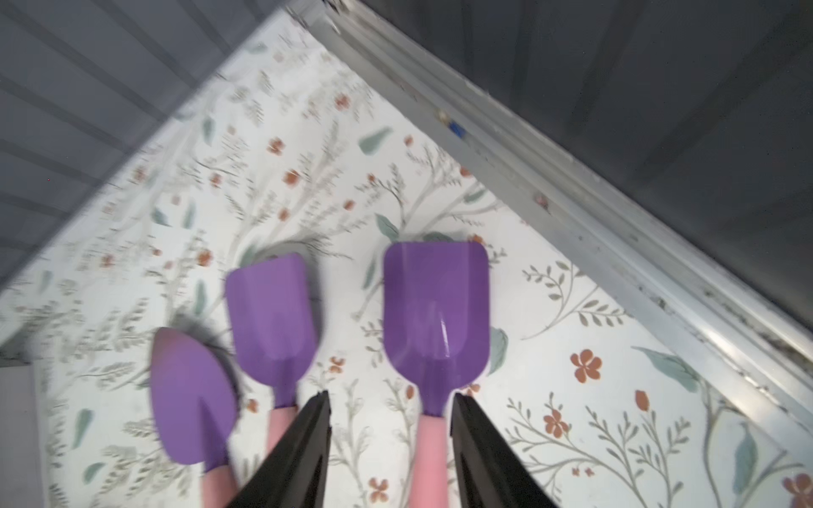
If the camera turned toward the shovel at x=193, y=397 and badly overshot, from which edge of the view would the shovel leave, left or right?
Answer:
right
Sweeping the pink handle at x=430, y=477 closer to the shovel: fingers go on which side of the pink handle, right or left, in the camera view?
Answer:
right
